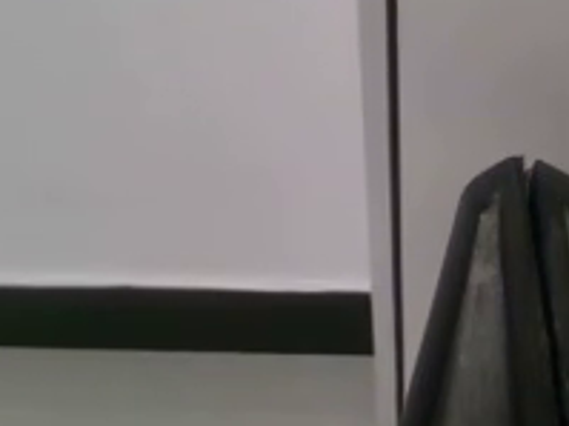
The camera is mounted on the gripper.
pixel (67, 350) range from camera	33.1 inches
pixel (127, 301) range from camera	31.2 inches
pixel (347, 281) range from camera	29.8 inches
